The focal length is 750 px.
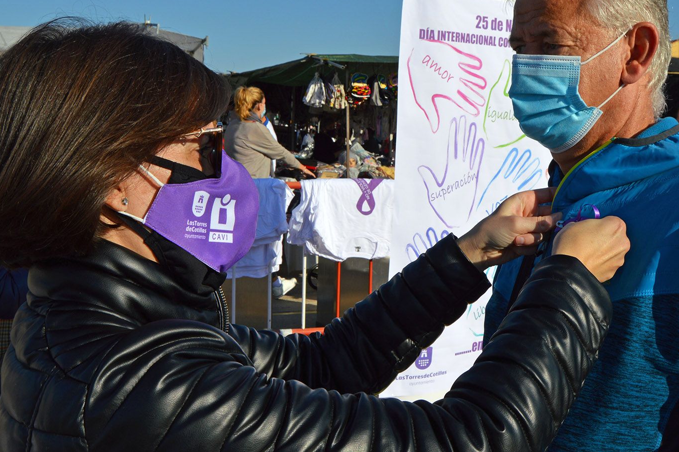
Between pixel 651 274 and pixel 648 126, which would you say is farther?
pixel 648 126

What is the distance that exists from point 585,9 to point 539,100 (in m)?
0.23

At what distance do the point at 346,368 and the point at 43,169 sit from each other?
2.88ft

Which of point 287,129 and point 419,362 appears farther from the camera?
point 287,129

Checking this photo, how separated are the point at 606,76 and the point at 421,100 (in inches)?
89.6

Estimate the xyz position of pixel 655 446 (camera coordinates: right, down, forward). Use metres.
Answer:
(0.56, 0.39, 1.31)

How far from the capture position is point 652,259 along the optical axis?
50.9 inches

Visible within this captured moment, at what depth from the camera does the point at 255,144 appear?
26.0 feet

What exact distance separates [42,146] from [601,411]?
1.04 metres

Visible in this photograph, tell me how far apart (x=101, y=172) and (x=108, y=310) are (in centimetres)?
22

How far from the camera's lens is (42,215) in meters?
1.20

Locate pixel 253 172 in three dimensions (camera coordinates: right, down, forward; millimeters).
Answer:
(-889, -570, 7914)

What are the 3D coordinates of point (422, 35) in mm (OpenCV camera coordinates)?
(424, -980, 3785)

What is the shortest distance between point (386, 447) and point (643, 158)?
0.75 m

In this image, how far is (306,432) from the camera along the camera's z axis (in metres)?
1.11

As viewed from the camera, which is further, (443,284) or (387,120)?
(387,120)

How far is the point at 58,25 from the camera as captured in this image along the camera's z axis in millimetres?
1358

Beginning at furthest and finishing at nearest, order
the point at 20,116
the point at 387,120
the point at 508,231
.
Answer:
1. the point at 387,120
2. the point at 508,231
3. the point at 20,116

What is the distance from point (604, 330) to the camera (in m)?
1.21

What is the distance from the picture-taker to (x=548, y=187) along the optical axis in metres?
1.79

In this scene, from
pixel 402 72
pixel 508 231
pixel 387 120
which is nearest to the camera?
pixel 508 231

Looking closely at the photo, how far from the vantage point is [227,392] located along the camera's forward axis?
1103 mm

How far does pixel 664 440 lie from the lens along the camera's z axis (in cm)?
132
